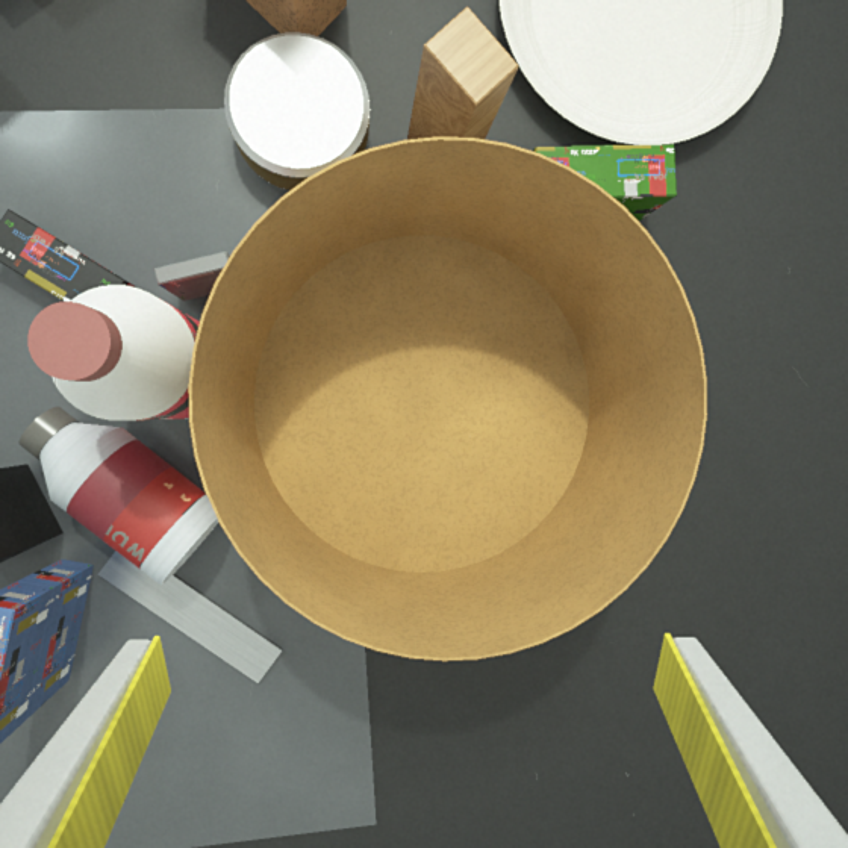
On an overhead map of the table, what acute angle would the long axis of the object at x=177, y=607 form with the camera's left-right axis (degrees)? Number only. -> 37
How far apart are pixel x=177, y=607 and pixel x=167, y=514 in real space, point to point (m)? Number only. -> 0.083
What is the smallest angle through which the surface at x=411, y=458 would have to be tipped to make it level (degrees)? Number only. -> 0
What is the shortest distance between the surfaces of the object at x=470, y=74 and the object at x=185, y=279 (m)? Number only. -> 0.137
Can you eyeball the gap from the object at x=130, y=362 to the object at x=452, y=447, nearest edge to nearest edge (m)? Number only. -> 0.010
